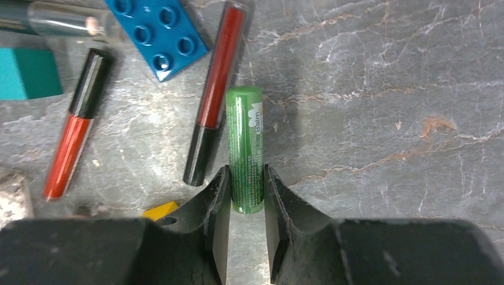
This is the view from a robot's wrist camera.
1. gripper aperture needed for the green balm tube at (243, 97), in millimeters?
I'd say 17 millimeters.
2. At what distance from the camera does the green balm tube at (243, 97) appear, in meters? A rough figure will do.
Maybe 0.12 meters.
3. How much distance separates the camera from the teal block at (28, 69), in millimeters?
I'd say 130 millimeters.
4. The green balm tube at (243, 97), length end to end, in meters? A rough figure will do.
That's around 0.07 meters.
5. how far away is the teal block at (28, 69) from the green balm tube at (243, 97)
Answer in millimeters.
Straight line: 112 millimeters.
